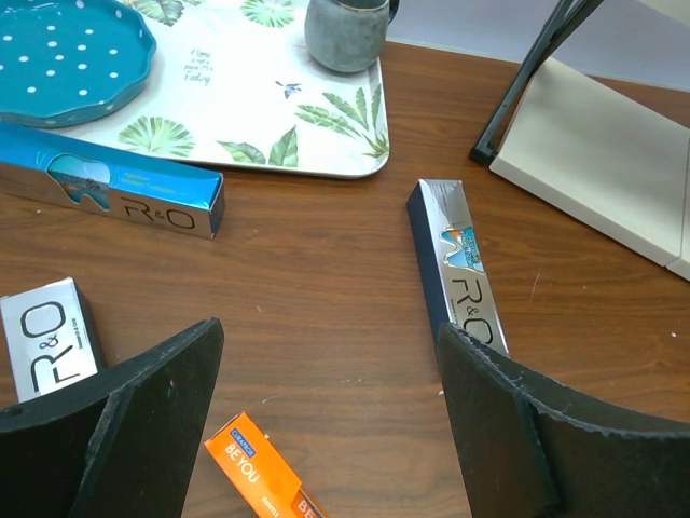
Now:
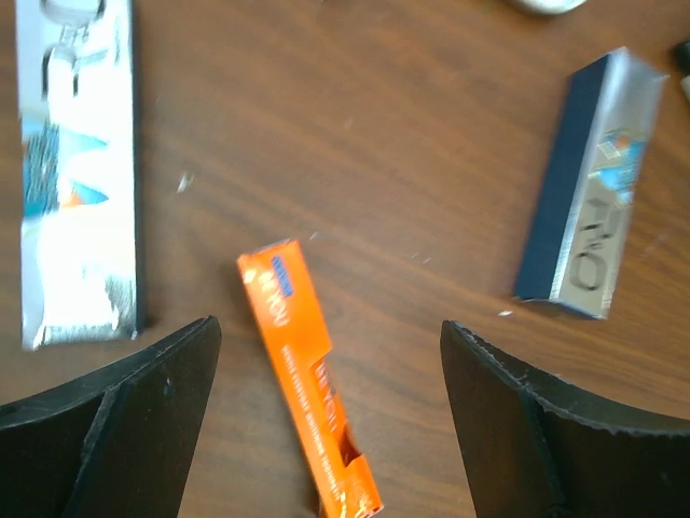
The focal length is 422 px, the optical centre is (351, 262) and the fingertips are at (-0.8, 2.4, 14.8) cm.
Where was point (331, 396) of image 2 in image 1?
out of view
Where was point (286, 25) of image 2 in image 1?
[192, 267]
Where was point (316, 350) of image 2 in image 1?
[290, 490]
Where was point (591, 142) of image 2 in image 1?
[435, 241]
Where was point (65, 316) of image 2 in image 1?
out of view
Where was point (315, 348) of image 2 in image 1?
[288, 489]
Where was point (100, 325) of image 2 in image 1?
out of view
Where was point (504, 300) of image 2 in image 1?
[435, 382]
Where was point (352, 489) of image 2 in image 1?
out of view
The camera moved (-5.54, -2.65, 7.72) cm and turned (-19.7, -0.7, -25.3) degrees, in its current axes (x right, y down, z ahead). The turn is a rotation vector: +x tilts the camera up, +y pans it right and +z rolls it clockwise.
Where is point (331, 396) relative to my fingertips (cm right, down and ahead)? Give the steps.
Same point in image 1: out of view, so can't triangulate
Estimated depth ≈ 24.3 cm
Right of the camera = (x − centre x) × depth ÷ focal length = (331 − 351) × 24.3 ÷ 422 = -1.2 cm
Down from the camera = (y − centre y) × depth ÷ focal length = (396 − 262) × 24.3 ÷ 422 = 7.7 cm
Offset = (right, down, depth) − fingertips = (-1.2, 7.7, 24.3) − (-0.8, 2.4, 14.8) = (-0.4, 5.3, 9.5) cm
Would closing now pinch that exact spot? no
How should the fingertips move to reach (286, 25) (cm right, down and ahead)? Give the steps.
Same point in image 1: (192, 267)
Lens distortion: small
With the camera's turn undone = (192, 267) rotated by (19.7, 0.7, 25.3) degrees = (232, 46)
Parallax in x = 232 − 286 = -54 px
Pixels from centre = 232 − 351 = -119 px
Depth = (focal length × move right − pixels from centre × move ahead) ÷ parallax = (422 × (-5.54) − (-119) × 7.72) ÷ (-54) = (-2337.88 − (-918.68)) ÷ (-54) = -1419.2 ÷ (-54) = 26.3 cm
Right of the camera = (x − centre x) × depth ÷ focal length = (286 − 351) × 26.3 ÷ 422 = -4.1 cm
Down from the camera = (y − centre y) × depth ÷ focal length = (25 − 262) × 26.3 ÷ 422 = -14.8 cm
Offset = (right, down, depth) − fingertips = (-4.1, -14.8, 26.3) − (-0.8, 2.4, 14.8) = (-3.3, -17.2, 11.5) cm
Would closing now pinch that exact spot? no
